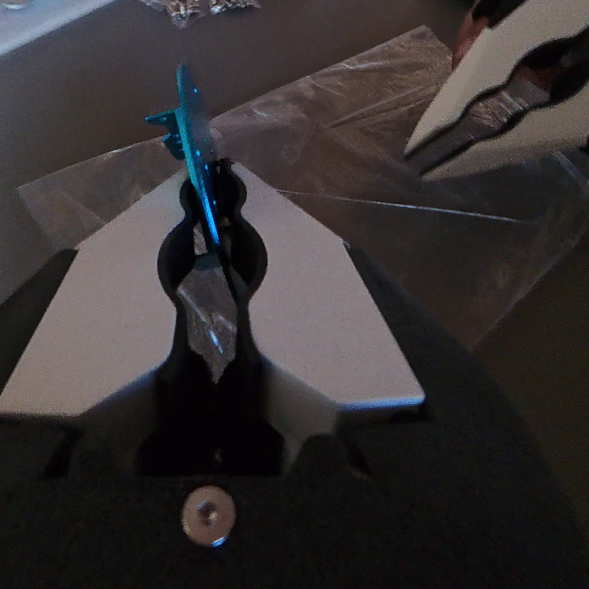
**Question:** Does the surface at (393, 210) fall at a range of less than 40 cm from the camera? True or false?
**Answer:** True.

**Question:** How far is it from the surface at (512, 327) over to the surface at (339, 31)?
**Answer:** 22.3 cm.

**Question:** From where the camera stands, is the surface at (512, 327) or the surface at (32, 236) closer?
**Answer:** The surface at (32, 236).

